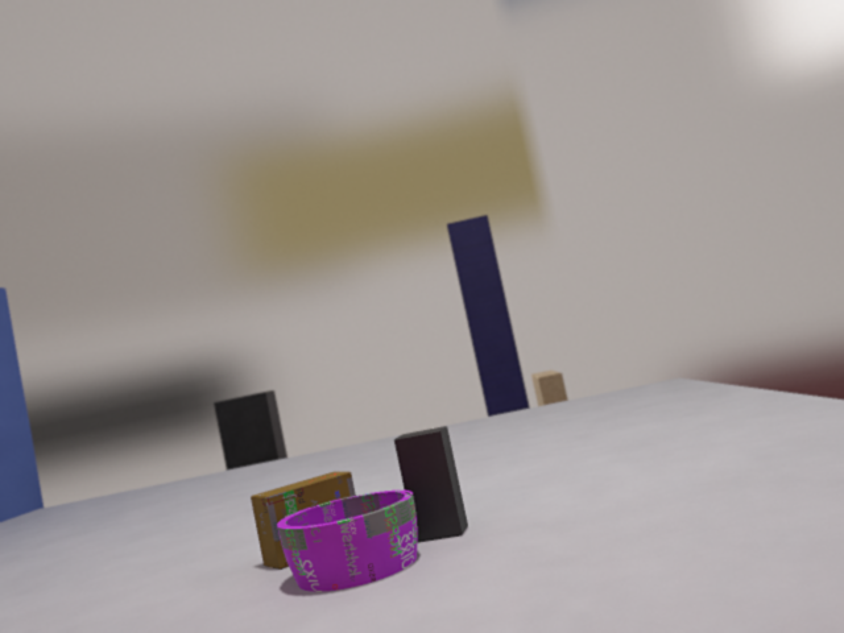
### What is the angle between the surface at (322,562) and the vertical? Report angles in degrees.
9°

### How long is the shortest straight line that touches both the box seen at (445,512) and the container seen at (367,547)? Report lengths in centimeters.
0.7 centimetres

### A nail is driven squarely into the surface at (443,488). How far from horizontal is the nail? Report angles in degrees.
0°

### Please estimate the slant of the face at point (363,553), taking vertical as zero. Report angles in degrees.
9°

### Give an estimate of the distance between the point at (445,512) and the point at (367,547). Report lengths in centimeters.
7.2 centimetres

